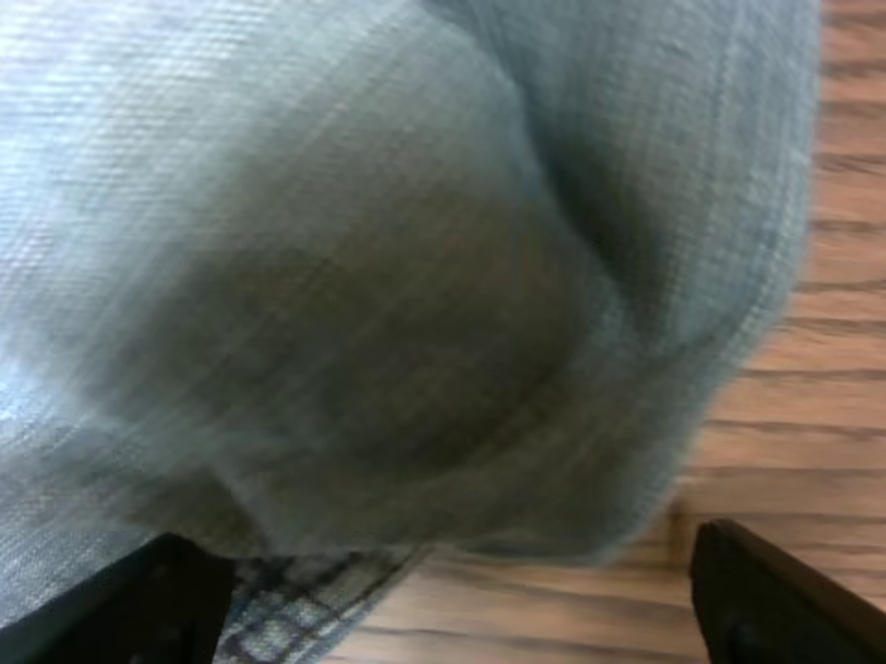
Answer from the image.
I need the approach-axis distance from the fingertips to the denim near (x=342, y=259). Report lengths in metres. Use a full sentence. Answer: Projected onto the approach axis, the distance from the fingertips to the denim near (x=342, y=259) comes to 0.024 meters.
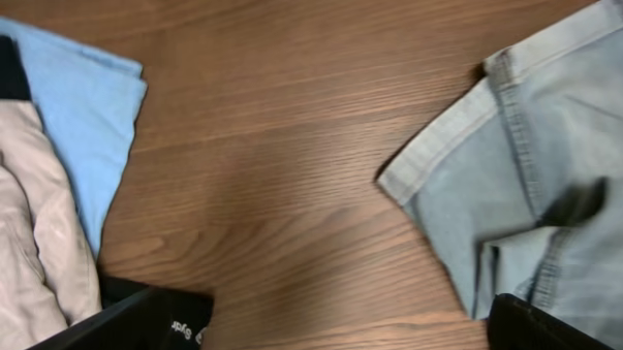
I need the approach-axis distance from the fingertips to the light blue faded denim shorts near (x=524, y=186). Report lengths in metres. Use a full sentence. Answer: Projected onto the approach axis, the distance from the fingertips to the light blue faded denim shorts near (x=524, y=186) comes to 0.244 meters.
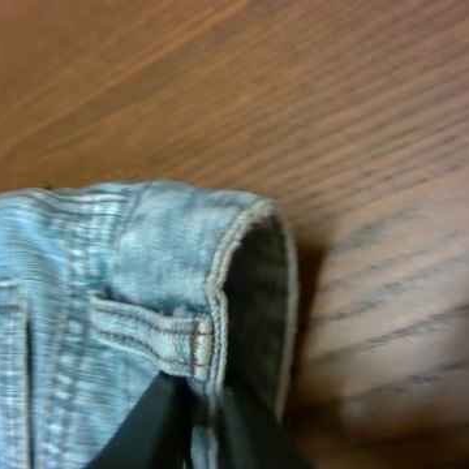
I need the approach-axis distance from the fingertips to the denim near (x=76, y=317). Report lengths in metres. Use a full sentence. Answer: Projected onto the approach axis, the distance from the fingertips to the denim near (x=76, y=317) comes to 0.044 meters.
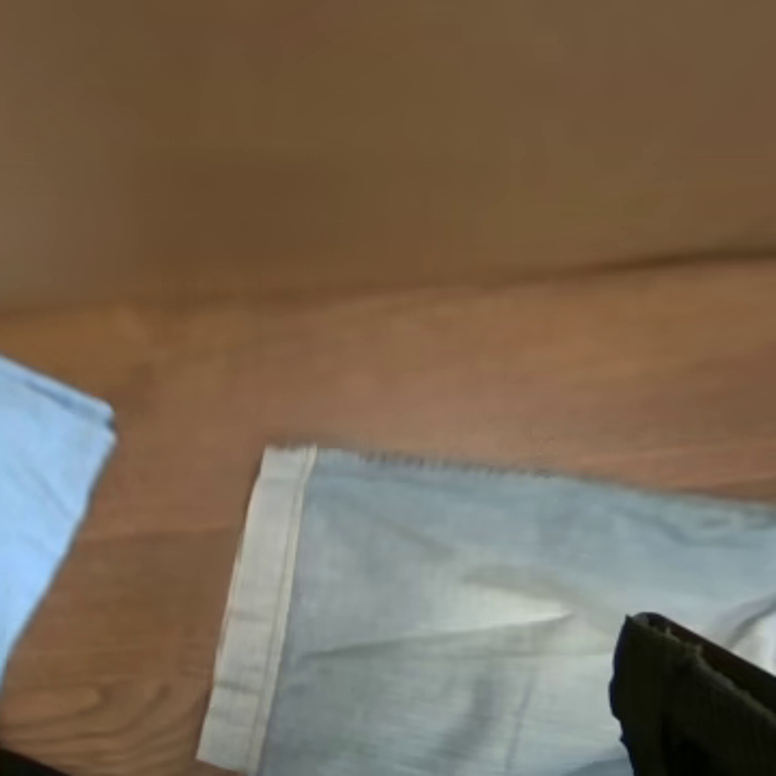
I need the approach-axis distance from the fingertips to the denim near (x=438, y=585). Report lengths in metres. Use a full sentence. Answer: Projected onto the approach axis, the distance from the fingertips to the denim near (x=438, y=585) comes to 0.264 meters.
